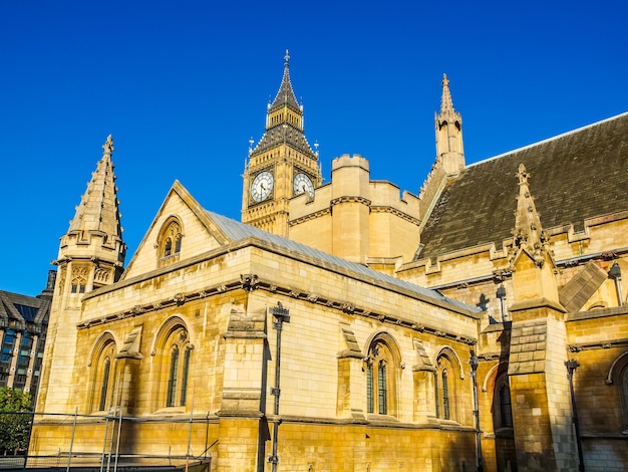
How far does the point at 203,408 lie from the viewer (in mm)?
19031

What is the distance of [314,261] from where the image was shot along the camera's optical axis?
21.4m

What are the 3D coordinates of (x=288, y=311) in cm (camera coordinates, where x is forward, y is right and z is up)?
(1969, -82, -241)

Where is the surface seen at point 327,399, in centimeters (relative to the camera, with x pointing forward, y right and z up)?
(2052, 45, -542)

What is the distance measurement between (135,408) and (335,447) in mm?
7053

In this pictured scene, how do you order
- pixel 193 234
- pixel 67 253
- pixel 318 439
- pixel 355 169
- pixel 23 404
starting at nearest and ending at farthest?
pixel 318 439 < pixel 193 234 < pixel 67 253 < pixel 355 169 < pixel 23 404

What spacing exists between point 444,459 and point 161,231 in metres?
14.5

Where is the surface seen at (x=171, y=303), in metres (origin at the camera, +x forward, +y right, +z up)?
(21.59, -5.00, -2.37)

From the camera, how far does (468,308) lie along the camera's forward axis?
30438 mm

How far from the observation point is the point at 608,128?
37938mm

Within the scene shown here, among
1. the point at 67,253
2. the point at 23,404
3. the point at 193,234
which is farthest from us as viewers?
the point at 23,404

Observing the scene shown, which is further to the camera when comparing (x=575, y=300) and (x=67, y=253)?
(x=67, y=253)

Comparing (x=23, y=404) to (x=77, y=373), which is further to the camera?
(x=23, y=404)

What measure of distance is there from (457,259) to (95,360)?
730 inches

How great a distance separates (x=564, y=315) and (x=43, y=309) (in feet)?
237

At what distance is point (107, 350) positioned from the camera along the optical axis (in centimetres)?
2498

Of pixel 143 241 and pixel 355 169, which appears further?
pixel 355 169

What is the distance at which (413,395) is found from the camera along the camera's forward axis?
24156 mm

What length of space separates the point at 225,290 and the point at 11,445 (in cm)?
4674

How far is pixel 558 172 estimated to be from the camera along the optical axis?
36812 millimetres

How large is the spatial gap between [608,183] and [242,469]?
25.4m

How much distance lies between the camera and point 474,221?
122ft

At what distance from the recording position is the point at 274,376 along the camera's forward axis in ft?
61.5
